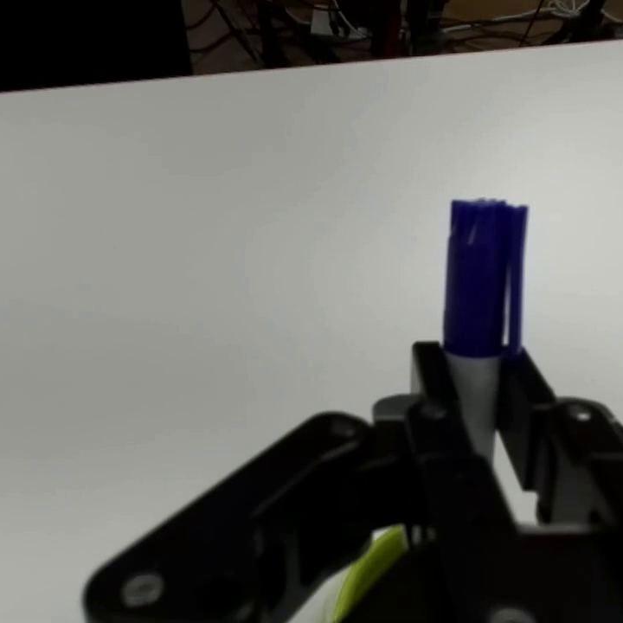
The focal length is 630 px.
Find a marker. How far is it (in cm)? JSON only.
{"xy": [488, 221], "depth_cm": 14.9}
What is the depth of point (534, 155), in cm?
43.9
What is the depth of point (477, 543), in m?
0.084
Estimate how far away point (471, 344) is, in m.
0.155
